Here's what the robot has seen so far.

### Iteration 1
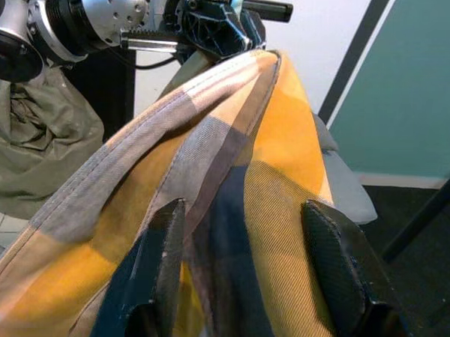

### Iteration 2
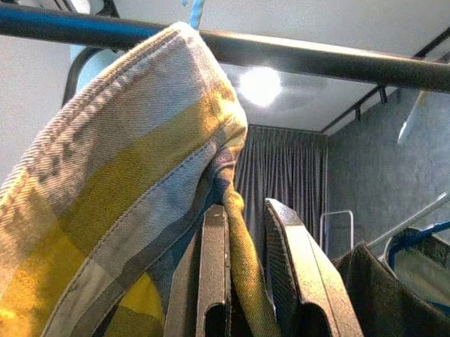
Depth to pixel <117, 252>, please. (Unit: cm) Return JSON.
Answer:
{"estimate_cm": 10}
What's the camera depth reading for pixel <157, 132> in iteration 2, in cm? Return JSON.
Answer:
{"estimate_cm": 10}
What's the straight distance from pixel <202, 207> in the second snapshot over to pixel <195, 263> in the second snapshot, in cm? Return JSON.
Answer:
{"estimate_cm": 3}
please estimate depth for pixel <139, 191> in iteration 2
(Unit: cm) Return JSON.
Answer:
{"estimate_cm": 10}
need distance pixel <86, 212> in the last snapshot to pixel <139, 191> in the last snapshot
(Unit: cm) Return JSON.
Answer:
{"estimate_cm": 2}
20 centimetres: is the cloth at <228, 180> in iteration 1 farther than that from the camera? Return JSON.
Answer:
{"estimate": false}
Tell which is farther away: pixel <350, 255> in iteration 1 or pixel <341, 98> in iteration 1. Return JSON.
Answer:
{"estimate": "pixel <341, 98> in iteration 1"}
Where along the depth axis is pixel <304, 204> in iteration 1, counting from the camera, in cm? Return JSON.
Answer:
{"estimate_cm": 10}
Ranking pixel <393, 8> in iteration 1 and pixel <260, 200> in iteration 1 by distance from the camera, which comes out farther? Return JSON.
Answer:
{"estimate": "pixel <393, 8> in iteration 1"}
